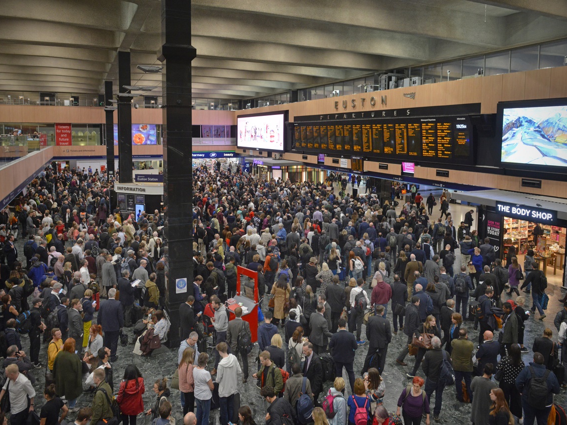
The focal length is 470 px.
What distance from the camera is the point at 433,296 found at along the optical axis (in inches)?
359

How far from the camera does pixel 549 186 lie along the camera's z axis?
1355 cm

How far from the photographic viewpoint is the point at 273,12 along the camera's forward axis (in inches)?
526

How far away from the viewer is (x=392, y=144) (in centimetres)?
1966

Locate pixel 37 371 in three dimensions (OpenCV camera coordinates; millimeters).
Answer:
(-4529, 2924, 8588)

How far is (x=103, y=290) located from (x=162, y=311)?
3911mm

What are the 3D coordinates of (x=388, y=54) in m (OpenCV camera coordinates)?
(4.18, -6.31, 18.55)

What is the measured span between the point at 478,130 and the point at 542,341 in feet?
32.3

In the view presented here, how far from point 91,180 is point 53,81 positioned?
7.53m

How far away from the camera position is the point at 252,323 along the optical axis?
31.0 ft

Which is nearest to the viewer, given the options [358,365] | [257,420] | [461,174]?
[257,420]

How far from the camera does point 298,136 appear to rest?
28.5 m

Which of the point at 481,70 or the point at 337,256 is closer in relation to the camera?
the point at 337,256

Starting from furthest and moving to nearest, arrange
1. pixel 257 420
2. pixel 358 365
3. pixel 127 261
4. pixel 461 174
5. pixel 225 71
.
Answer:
pixel 225 71, pixel 461 174, pixel 127 261, pixel 358 365, pixel 257 420

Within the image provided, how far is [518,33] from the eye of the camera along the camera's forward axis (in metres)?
15.6

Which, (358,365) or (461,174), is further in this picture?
(461,174)

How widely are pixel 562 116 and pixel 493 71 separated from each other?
239 inches

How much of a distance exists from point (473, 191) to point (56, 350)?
44.2ft

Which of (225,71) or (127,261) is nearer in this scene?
(127,261)

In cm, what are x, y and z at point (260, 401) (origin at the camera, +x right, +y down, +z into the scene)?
(-37, 309, 761)

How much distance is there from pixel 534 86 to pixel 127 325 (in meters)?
12.8

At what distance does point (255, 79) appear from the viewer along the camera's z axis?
27.6 m

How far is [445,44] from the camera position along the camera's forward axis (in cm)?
1881
